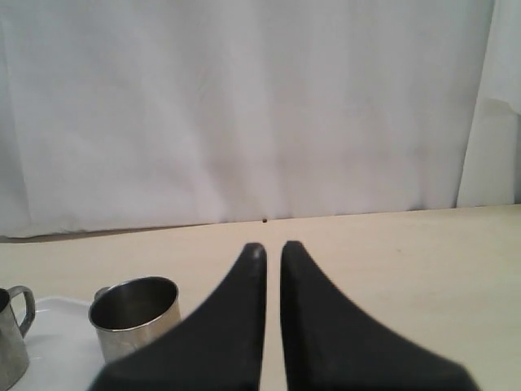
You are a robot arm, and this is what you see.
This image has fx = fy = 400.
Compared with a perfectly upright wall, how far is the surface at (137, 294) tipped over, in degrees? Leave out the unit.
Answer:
1
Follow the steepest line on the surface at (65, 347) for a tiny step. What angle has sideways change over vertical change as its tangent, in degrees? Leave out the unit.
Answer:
88
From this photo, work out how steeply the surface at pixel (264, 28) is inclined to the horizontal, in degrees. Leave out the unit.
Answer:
89
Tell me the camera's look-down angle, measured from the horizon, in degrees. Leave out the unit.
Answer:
20
